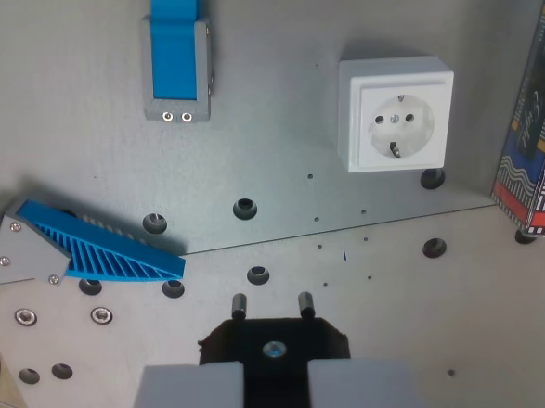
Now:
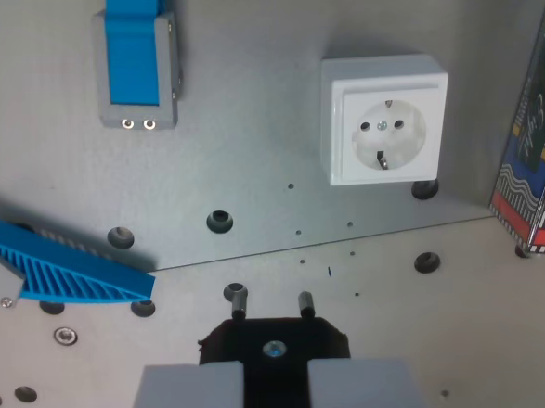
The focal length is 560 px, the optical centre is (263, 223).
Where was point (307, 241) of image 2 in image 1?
[324, 227]
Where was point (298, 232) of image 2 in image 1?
[316, 218]
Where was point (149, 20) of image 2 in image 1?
[189, 24]
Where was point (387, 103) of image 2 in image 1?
[400, 97]
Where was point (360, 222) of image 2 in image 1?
[373, 209]
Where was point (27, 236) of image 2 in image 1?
[71, 221]
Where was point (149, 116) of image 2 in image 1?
[187, 109]
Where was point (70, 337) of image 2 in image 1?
[105, 316]
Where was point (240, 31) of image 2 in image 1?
[268, 35]
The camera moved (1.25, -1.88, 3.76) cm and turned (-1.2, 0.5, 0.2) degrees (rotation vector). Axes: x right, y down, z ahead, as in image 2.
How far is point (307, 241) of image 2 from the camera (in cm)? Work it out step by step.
Match in image 1: (324, 227)
Lens distortion: small
Corrected for the turn = (324, 227) rotated by (1.2, -0.5, -0.2) degrees = (319, 215)
Parallax in y = 215 - 241 = -26 px
Pixels from centre = 215 - 223 = -8 px
Depth = (focal length · move down - pixels from centre · move ahead) / parallax = (560 · (-1.88) - (-8) · 3.76) / (-26) = (-1052.8 - (-30.08)) / (-26) = -1022.72 / (-26) = 39.3 cm
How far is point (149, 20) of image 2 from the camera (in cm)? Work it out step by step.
Match in image 1: (189, 24)
Lens distortion: small
Corrected for the turn = (189, 24) rotated by (1.2, -0.5, -0.2) degrees = (183, 11)
Parallax in x = 183 - 149 = 34 px
Pixels from centre = 183 - 263 = -80 px
Depth = (focal length · move right - pixels from centre · move ahead) / parallax = (560 · 1.25 - (-80) · 3.76) / 34 = (700 - (-300.8)) / 34 = 1000.8 / 34 = 29.4 cm
